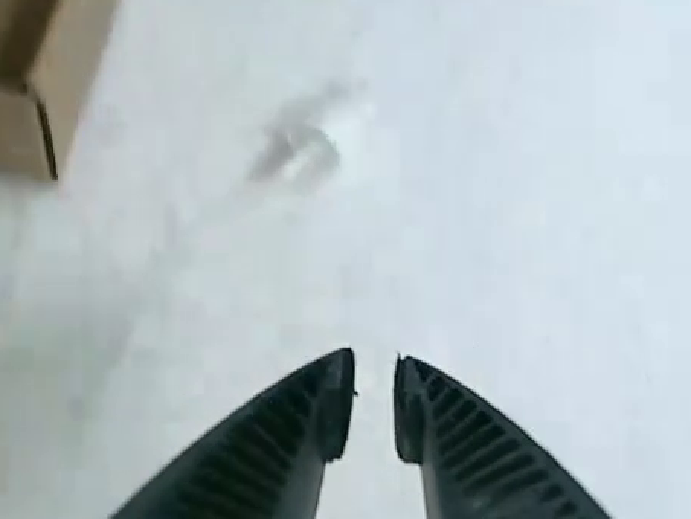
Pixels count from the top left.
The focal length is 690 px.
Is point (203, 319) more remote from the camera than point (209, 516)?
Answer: Yes
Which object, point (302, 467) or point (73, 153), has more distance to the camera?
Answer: point (73, 153)
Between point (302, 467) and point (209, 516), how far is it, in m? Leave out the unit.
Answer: 0.021
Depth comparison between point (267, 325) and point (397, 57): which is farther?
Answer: point (397, 57)
